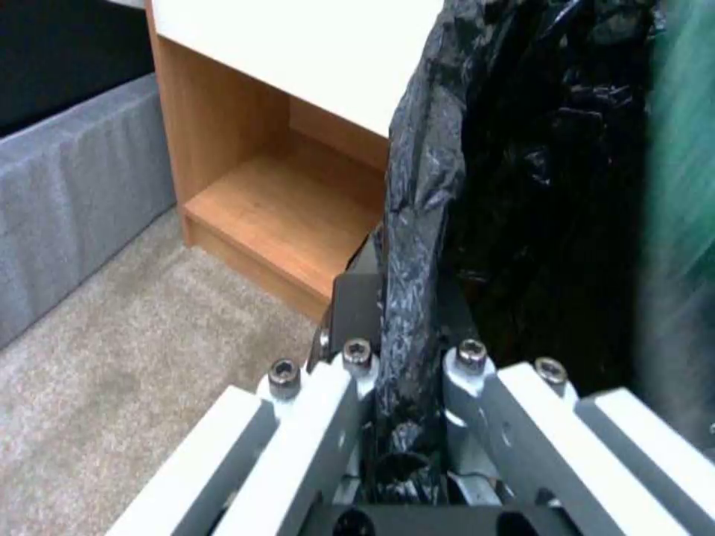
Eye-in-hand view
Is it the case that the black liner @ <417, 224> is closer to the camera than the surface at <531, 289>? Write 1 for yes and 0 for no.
1
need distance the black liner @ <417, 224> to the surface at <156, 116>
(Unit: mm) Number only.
637
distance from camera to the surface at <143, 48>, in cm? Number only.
57.0
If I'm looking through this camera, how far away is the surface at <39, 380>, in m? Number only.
0.467
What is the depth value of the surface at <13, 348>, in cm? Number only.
48.5
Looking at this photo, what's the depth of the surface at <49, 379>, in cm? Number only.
47.0
